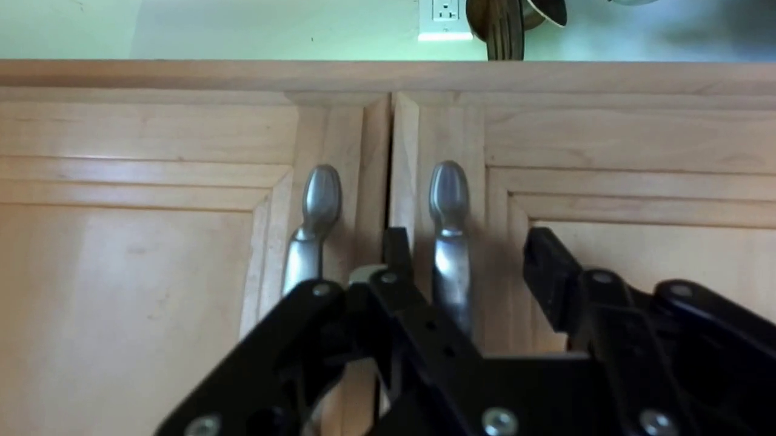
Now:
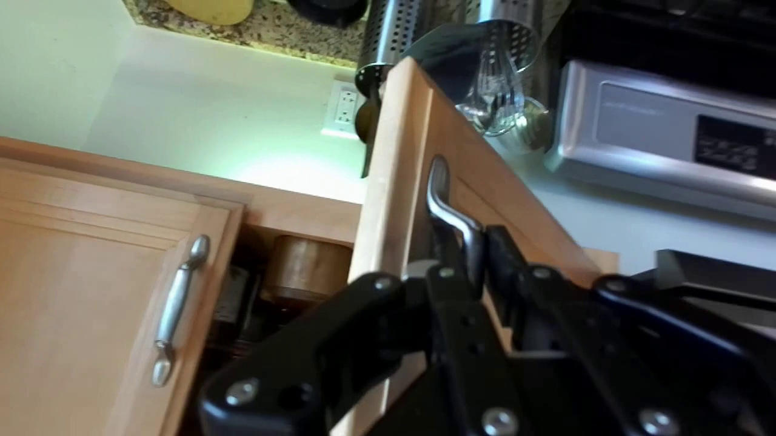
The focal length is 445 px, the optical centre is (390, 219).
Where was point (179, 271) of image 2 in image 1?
[293, 247]
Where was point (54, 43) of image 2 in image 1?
out of view
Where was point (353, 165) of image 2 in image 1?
hidden
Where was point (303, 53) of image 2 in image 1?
out of view
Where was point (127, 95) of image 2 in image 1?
[159, 42]
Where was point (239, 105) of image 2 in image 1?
[301, 26]
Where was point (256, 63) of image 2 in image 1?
out of view
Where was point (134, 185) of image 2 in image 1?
[169, 93]
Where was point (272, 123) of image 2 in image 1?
[349, 41]
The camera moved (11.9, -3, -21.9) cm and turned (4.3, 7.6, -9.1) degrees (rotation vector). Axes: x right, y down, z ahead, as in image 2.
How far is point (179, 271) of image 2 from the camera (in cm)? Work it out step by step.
Same point in image 1: (293, 247)
Lens distortion: small
With the camera's turn undone = (293, 247) rotated by (-4.3, -7.6, 9.1) degrees = (222, 261)
Disparity in x = 222 - 179 = 43 px
Pixels from centre = 222 - 390 = -168 px
Depth = (focal length * move right - pixels from centre * move ahead) / disparity = (445 * 11.9 - (-168) * (-21.9)) / 43 = (5295.5 - 3679.2) / 43 = 1616.3 / 43 = 37.6 cm
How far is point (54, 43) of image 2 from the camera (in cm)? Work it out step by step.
Same point in image 1: out of view, so can't triangulate
Estimated depth: about 66.7 cm
